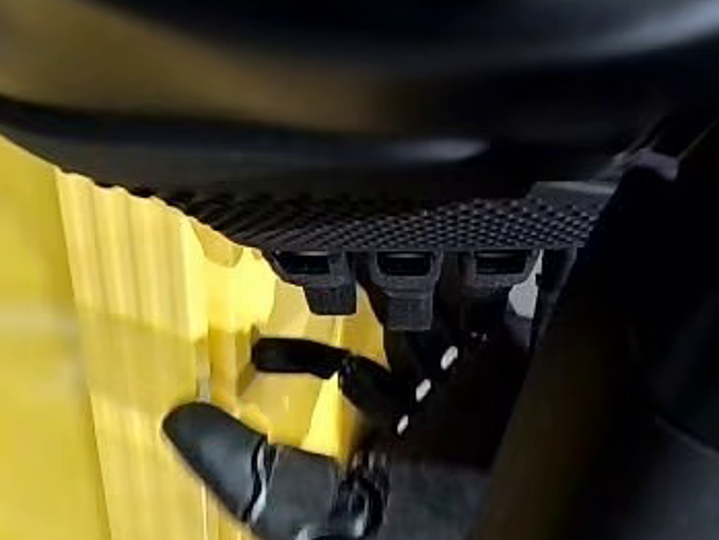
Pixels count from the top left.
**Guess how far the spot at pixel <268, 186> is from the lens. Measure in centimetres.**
It's roughly 7.6cm from the lens.

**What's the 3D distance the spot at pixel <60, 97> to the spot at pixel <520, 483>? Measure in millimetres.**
My estimate is 62mm.

